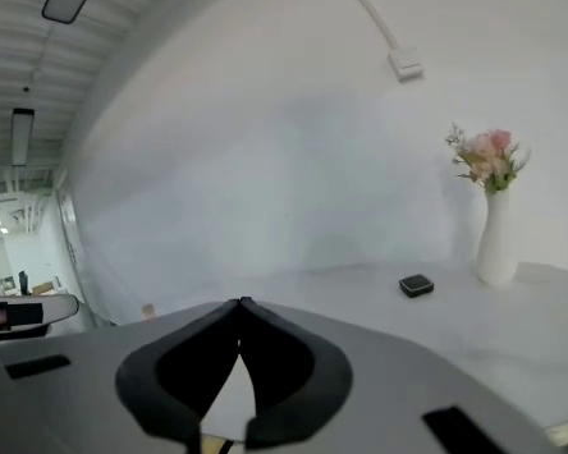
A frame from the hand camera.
| range the surface at 136,46 to the surface at 143,212 (millimetres) | 1130 |
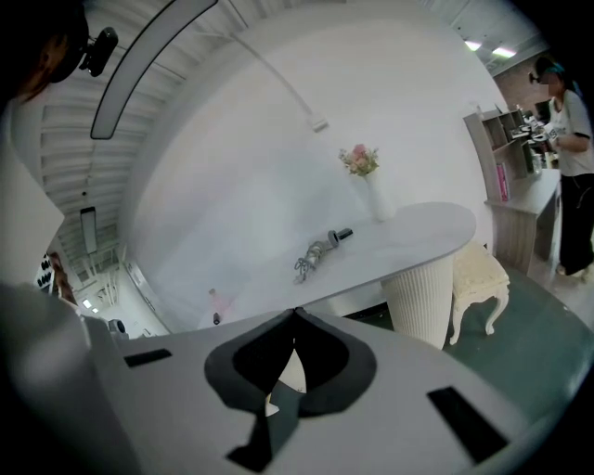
| range the surface at 308,258 to the surface at 186,310 (millimetres) | 2010 |
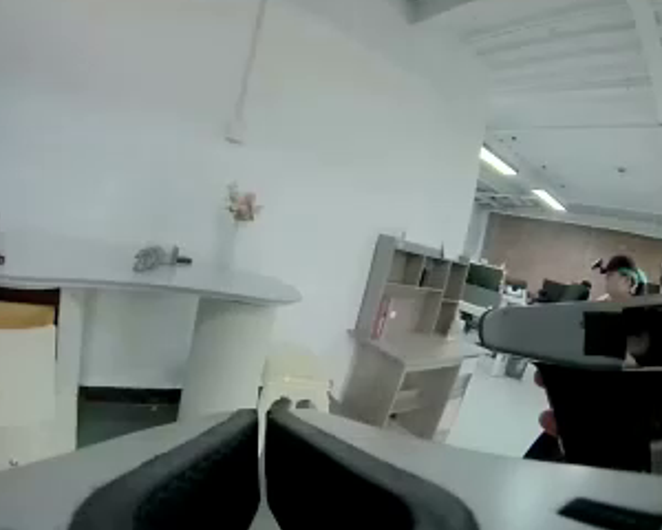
| range the surface at 433,16 to the surface at 499,206 (millimetres) | 4971 |
